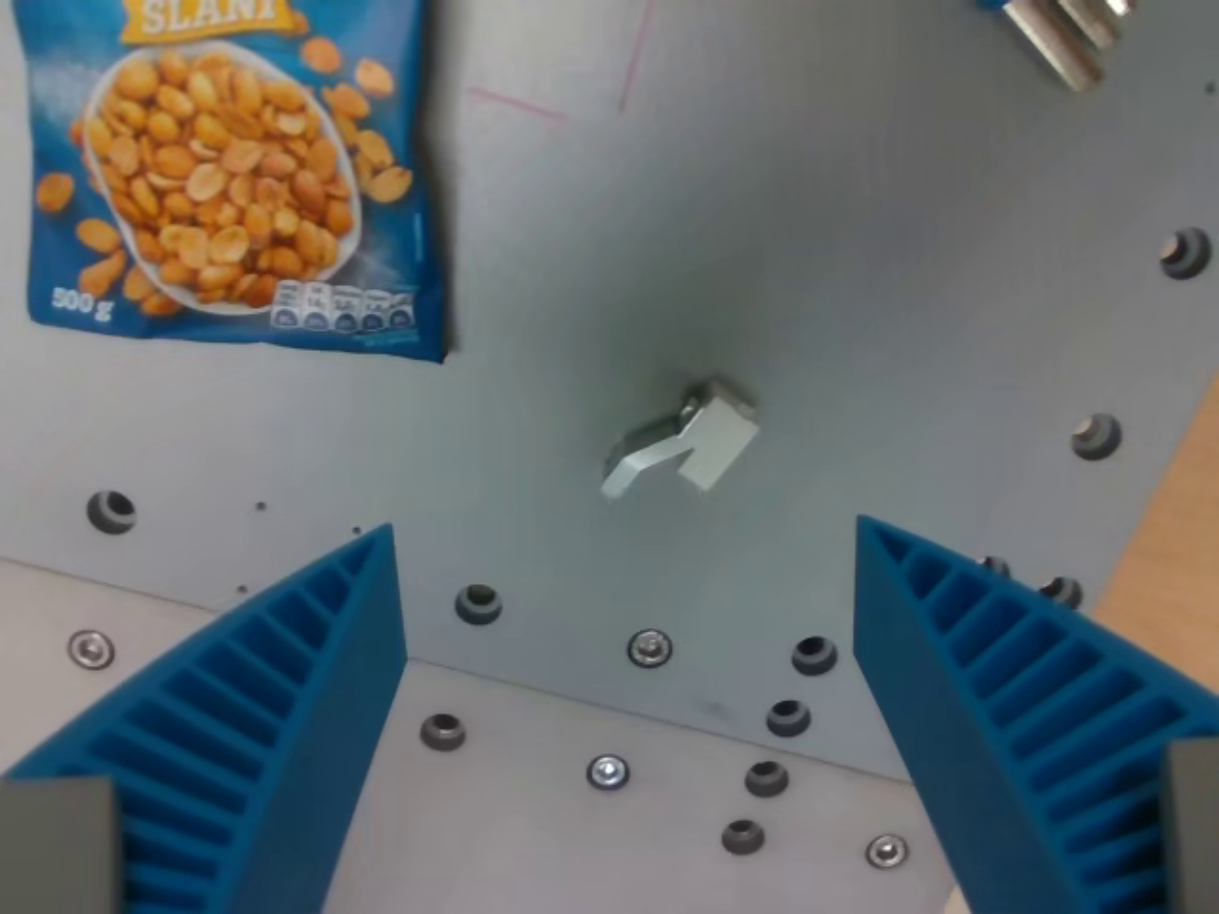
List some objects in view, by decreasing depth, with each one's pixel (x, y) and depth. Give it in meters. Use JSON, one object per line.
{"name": "small metal latch", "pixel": [711, 431], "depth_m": 0.394}
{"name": "silver metal cylinder", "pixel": [1071, 56], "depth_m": 0.368}
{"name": "blue peanut bag", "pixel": [206, 170], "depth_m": 0.354}

